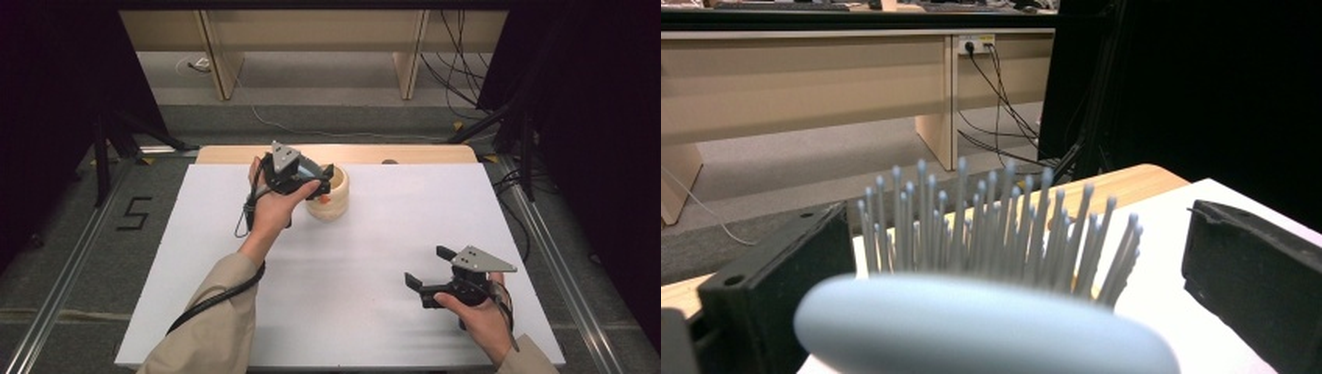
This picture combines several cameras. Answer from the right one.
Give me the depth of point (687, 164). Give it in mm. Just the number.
1554
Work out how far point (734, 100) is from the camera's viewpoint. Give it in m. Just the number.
1.241
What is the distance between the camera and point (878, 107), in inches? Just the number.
59.2
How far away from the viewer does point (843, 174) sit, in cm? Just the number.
175.5
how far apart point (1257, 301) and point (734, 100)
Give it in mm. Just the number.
1582
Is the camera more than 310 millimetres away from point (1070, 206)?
yes
